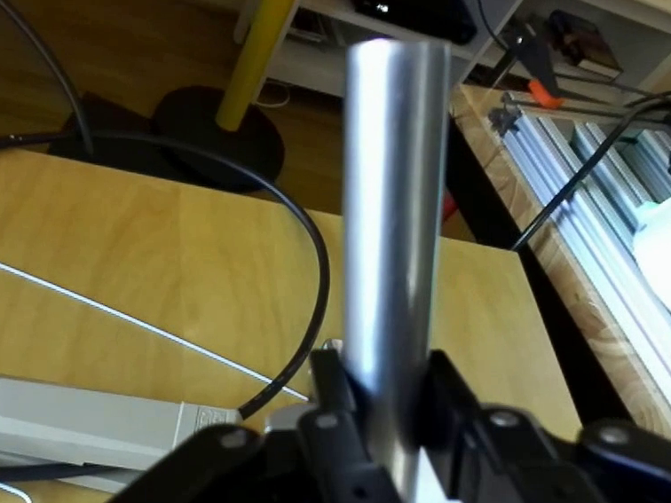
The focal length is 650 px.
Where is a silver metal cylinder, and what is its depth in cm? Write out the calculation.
Pixel: (396, 113)
Edges: (345, 271), (434, 276)
Apparent size = √((434 - 345)² + (276 - 271)²) = 89 px
Physical size ≈ 1.9 cm
Distance from the camera = focal length · physical size / apparent size = 650 · 1.9 / 89 = 13.9 cm
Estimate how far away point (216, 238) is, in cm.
46.0
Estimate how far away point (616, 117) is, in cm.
72.9
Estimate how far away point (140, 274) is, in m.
0.42
